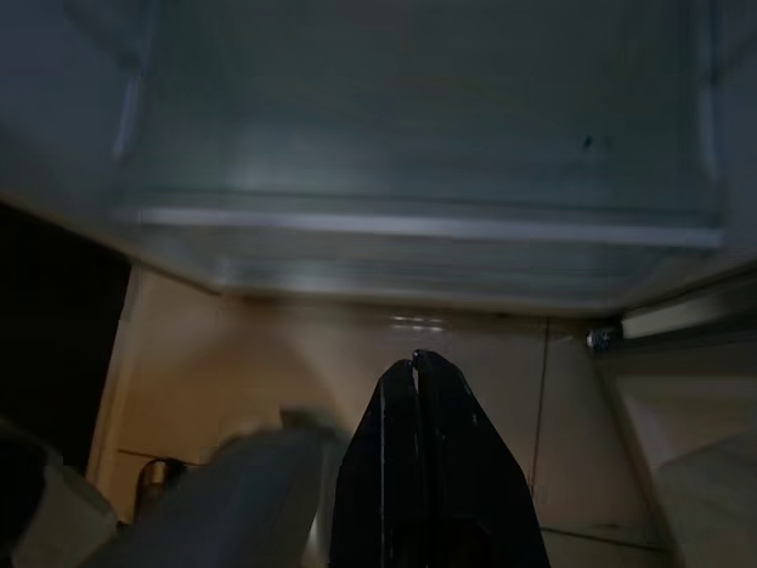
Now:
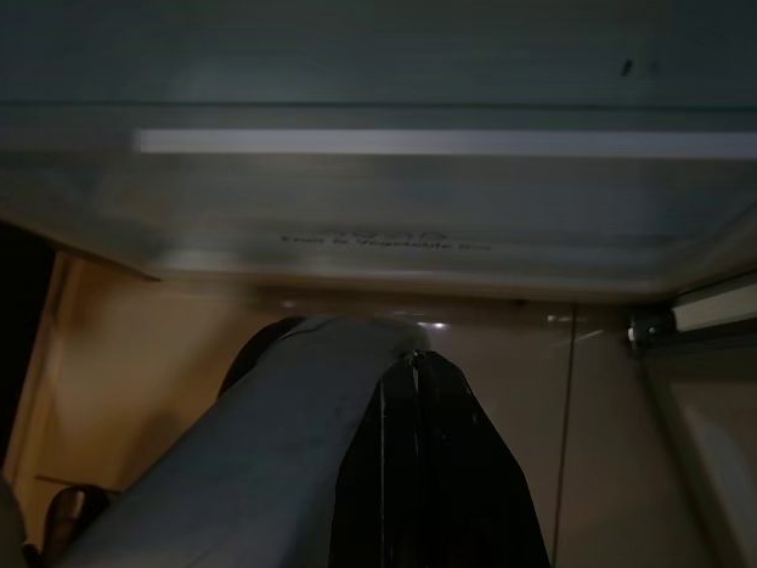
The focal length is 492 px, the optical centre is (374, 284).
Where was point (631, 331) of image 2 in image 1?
[589, 338]
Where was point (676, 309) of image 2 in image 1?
[623, 322]
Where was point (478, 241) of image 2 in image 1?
[470, 273]
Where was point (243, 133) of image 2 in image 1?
[317, 217]
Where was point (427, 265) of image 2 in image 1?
[432, 288]
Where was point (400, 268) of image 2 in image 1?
[411, 289]
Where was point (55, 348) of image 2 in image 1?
[130, 347]
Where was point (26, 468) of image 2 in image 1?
[109, 443]
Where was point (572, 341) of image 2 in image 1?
[546, 346]
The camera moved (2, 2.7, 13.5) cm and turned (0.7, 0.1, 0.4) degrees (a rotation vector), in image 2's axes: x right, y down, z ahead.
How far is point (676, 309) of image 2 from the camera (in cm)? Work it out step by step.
Same point in image 1: (623, 322)
Lens distortion: small
Corrected for the turn = (623, 322) rotated by (-0.7, -0.1, -0.4) degrees = (622, 326)
Shift in x = 622 − 676 = -54 px
Pixels from centre = 622 − 374 = 248 px
Depth = (focal length × move right − pixels from centre × move ahead) / shift = (492 × 2 − 248 × 13.5) / (-54) = (984 − 3348) / (-54) = -2364 / (-54) = 43.8 cm
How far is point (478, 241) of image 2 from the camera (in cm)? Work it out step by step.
Same point in image 1: (470, 273)
Lens distortion: small
Corrected for the turn = (470, 273) rotated by (-0.7, -0.1, -0.4) degrees = (469, 278)
Shift in y = 278 − 241 = 37 px
Pixels from centre = 278 − 284 = -6 px
Depth = (focal length × move down − pixels from centre × move ahead) / shift = (492 × 2.7 − (-6) × 13.5) / 37 = (1328.4 − (-81)) / 37 = 1409.4 / 37 = 38.1 cm
